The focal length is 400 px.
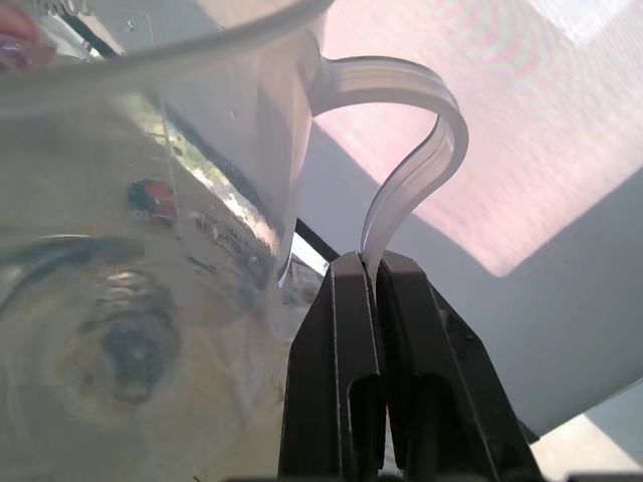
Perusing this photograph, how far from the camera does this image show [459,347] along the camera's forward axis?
0.219 feet

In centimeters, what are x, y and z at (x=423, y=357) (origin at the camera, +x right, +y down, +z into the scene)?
(1.7, 1.8, 6.2)

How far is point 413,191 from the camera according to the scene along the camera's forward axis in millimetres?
82

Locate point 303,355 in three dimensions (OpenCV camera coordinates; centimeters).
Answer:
(-0.2, 1.9, 6.6)

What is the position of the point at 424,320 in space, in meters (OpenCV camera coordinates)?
(0.019, 0.014, 0.068)

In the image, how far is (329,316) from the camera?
7.1 cm

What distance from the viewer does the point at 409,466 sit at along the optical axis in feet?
0.220

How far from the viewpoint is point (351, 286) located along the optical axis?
0.249ft

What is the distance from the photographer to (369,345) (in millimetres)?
64

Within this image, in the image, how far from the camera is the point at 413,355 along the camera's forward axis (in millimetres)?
62

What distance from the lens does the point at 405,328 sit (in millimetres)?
67

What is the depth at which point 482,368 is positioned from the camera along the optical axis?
6.4cm
